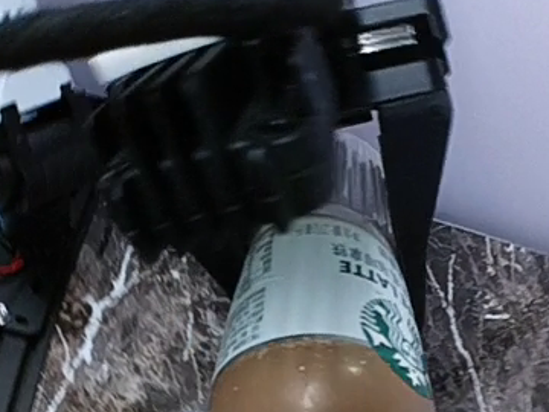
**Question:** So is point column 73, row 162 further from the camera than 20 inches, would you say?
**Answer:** no

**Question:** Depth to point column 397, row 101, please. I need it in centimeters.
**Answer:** 13.0

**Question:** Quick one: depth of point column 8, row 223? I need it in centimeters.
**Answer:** 39.9

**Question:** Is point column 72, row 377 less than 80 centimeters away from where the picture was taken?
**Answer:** yes

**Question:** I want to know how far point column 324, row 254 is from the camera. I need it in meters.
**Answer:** 0.121

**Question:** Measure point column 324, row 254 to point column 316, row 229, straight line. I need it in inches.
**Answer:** 0.4

